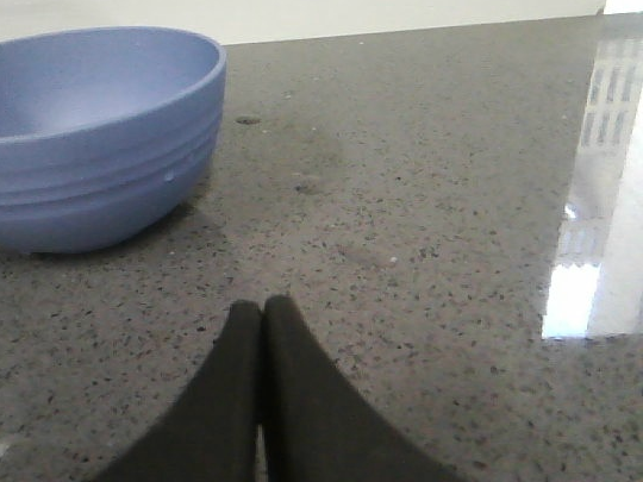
Say how the jaws should travel, in their own frame, to arrive at the bowl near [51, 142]. 6.9 centimeters to the left, 1.7 centimeters up and 8.6 centimeters forward, gripper frame.
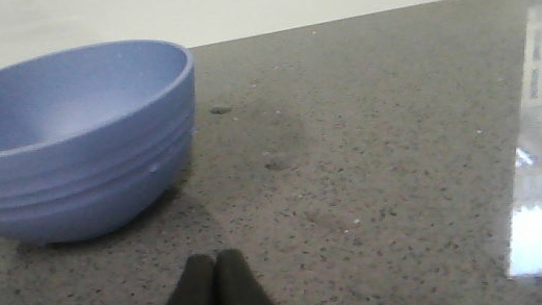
Say how the jaws should travel, in their own frame, to arrive at the periwinkle bowl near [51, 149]. 6.4 centimeters to the left, 0.2 centimeters up and 8.8 centimeters forward, gripper frame.
